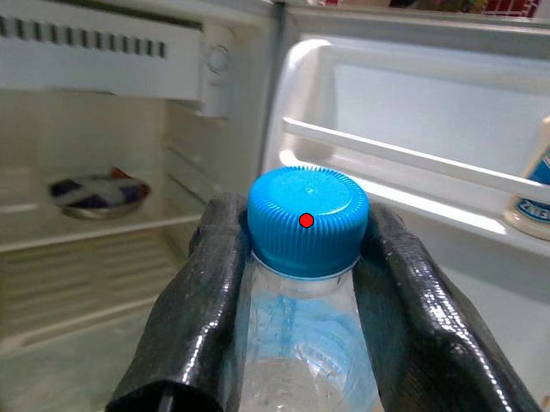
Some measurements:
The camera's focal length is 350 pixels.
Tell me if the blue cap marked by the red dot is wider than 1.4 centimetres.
yep

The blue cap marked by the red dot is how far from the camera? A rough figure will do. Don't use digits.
eight centimetres

